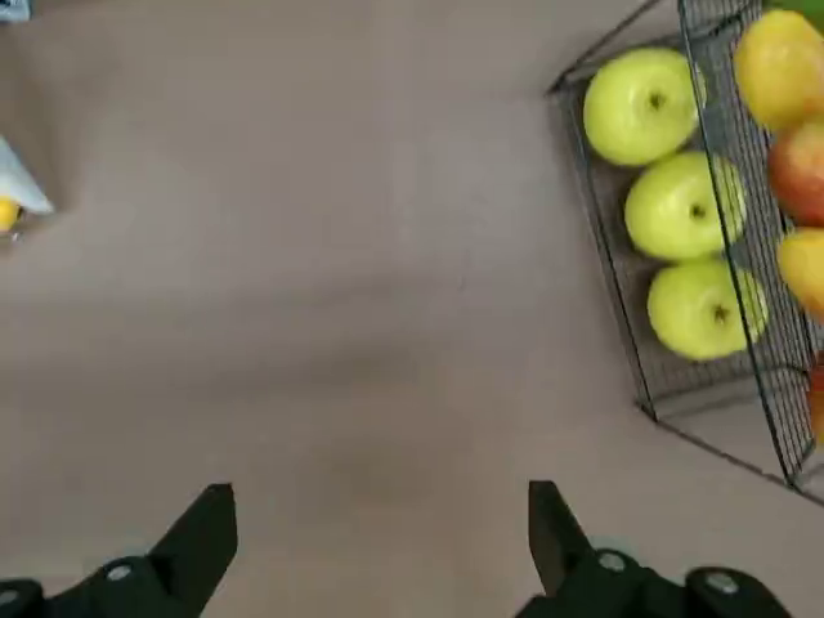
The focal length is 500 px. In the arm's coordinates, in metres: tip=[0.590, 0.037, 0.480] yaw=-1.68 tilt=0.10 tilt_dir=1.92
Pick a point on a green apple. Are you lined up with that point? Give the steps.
Green apple: pixel (671, 213)
Where the gripper would land: (441, 295)
Gap right in the image ~ 0.231 m
Gap up in the image ~ 0.094 m
Image right, in the arm's axes = (cos(yaw), sin(yaw)) = (cos(-1.68), sin(-1.68)) = (-0.109, -0.994)
Image up, in the arm's axes = (-sin(yaw), cos(yaw)) = (0.994, -0.109)
Move = gap right * image right + gap up * image up = 0.231 * (-0.109, -0.994) + 0.094 * (0.994, -0.109) = (0.068, -0.240) m
New position = tip + move = (0.590, 0.037) + (0.068, -0.240) = (0.658, -0.203) m
Distance to move = sqrt(0.068**2 + (-0.240)**2) = 0.249 m
Lined up (within 0.02 m)? 0.249 >= 0.02, so no
